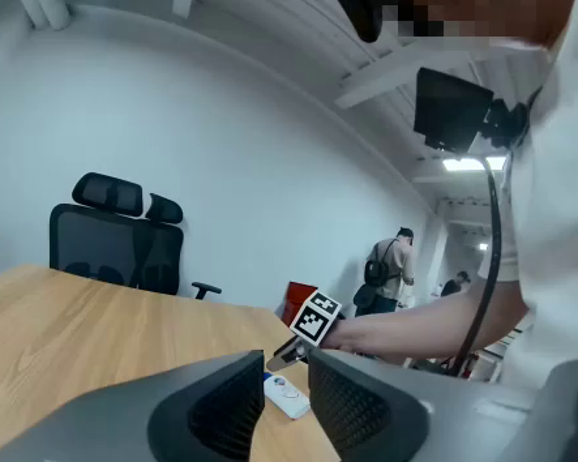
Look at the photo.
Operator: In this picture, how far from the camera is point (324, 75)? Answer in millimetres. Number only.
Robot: 1565
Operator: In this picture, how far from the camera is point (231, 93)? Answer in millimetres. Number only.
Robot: 1311
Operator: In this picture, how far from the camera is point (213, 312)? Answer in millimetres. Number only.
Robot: 693
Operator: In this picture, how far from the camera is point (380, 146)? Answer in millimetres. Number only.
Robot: 2010
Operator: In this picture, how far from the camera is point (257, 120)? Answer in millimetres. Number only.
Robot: 1434
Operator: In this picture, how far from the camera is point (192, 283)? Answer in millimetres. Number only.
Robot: 1242
